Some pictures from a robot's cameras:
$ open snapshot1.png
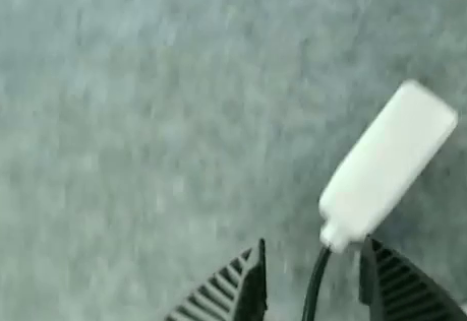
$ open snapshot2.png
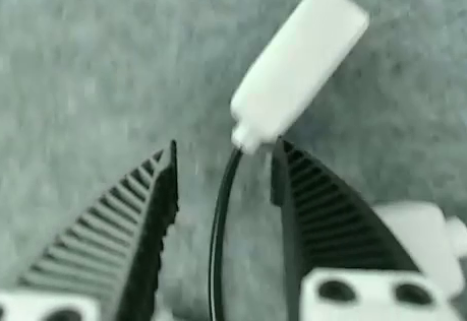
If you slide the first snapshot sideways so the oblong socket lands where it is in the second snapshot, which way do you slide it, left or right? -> left
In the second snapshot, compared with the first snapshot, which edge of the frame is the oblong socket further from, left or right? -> right
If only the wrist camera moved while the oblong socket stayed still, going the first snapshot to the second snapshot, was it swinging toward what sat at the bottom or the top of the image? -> the bottom
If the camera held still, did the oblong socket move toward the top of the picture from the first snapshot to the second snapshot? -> yes
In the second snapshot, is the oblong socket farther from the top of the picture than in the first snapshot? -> no
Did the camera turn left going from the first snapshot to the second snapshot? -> no
